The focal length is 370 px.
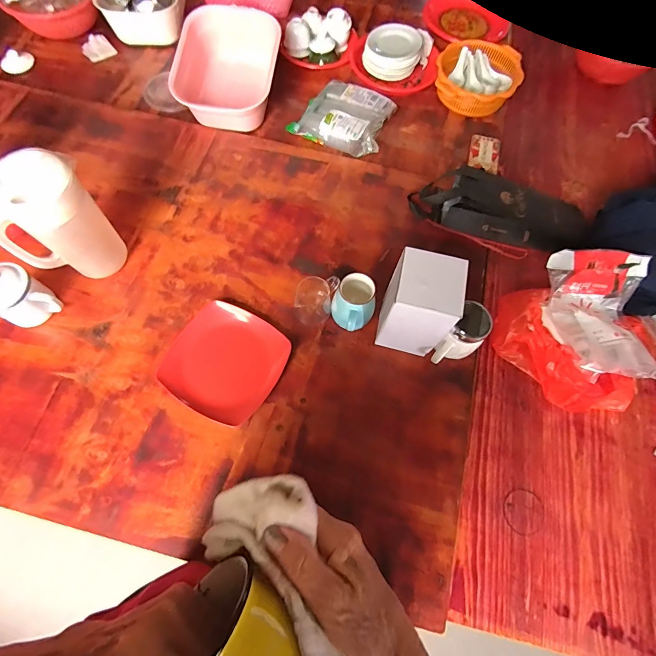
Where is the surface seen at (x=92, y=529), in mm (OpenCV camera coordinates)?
(-393, 337, 626)

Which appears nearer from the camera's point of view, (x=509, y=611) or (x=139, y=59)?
(x=509, y=611)

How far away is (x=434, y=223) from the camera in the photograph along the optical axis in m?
0.859

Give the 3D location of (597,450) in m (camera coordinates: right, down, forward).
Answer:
(0.501, 0.228, 0.698)

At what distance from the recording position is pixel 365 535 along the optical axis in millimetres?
622

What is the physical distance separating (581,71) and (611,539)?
1.214 meters

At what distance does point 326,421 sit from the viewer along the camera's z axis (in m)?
0.689

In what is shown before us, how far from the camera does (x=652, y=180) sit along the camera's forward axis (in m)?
0.917

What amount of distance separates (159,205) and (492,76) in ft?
3.036

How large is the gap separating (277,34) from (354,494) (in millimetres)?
1052

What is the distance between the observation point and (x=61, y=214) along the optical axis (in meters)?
0.618

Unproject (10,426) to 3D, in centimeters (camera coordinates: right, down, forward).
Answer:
(-57.9, 18.0, 68.3)

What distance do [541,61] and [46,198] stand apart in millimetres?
1300

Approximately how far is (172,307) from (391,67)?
89.3cm

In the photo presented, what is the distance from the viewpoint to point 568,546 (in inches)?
25.18

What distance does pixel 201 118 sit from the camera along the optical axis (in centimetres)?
96.4

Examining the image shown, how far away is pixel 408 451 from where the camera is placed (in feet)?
2.206

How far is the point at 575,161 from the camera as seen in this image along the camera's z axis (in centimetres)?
95.3

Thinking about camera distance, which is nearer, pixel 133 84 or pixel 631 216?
pixel 631 216

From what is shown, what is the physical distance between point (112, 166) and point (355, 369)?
76.9cm

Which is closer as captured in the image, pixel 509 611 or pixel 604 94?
pixel 509 611

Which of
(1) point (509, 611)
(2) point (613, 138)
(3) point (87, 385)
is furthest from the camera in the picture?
(2) point (613, 138)

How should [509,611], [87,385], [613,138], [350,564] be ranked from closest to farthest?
1. [350,564]
2. [509,611]
3. [87,385]
4. [613,138]
